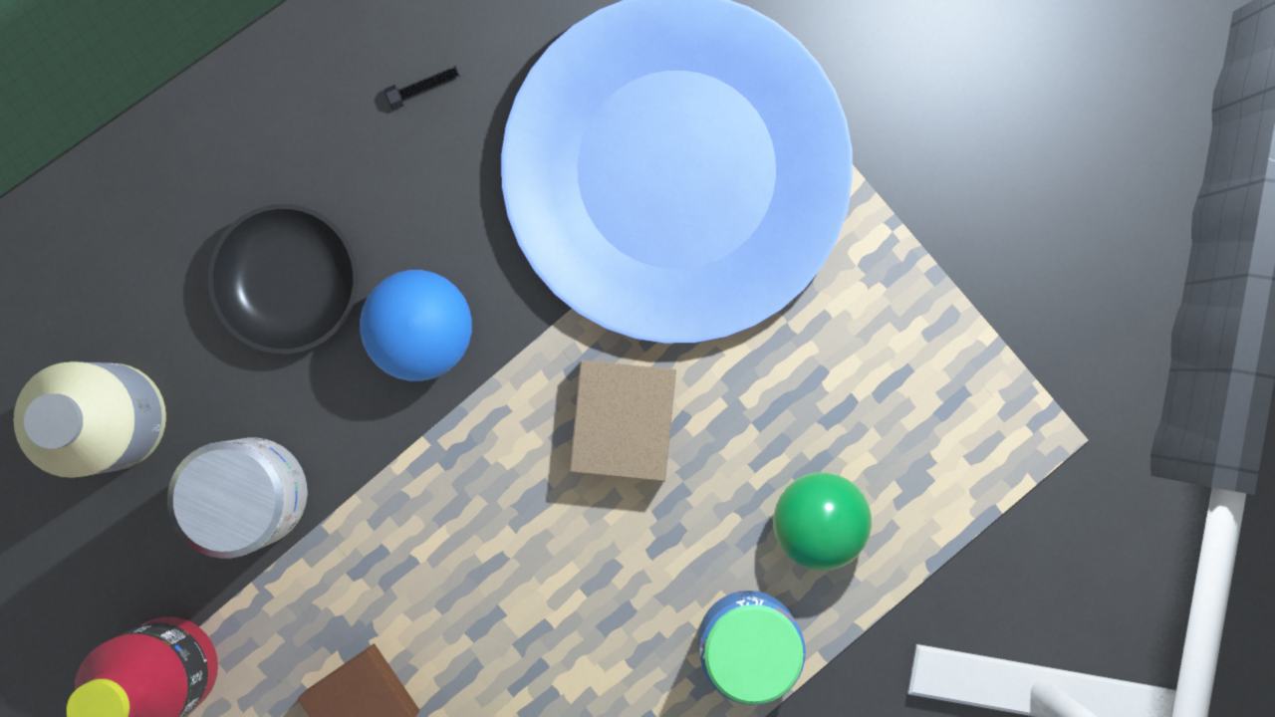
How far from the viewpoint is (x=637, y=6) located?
66.57 inches

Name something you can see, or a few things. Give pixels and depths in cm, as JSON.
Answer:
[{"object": "bottle", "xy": [89, 418], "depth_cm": 156.0}, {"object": "jar", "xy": [751, 647], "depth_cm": 161.5}]

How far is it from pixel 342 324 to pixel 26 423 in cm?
22.9

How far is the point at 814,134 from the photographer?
1697 millimetres

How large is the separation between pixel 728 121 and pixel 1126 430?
0.307 meters

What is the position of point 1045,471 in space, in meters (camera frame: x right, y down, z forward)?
(0.248, 0.069, 1.710)

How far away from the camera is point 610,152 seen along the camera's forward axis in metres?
1.708

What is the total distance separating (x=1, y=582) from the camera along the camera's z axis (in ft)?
5.619

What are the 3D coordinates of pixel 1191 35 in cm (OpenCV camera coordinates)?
(33.8, -19.7, 171.4)

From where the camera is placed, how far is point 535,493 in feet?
5.611

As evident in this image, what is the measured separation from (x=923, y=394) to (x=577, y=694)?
0.279 m

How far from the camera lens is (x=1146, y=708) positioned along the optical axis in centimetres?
169.9

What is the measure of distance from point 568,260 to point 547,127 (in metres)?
0.081

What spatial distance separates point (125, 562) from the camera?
1.713m

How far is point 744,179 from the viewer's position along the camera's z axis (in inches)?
67.22
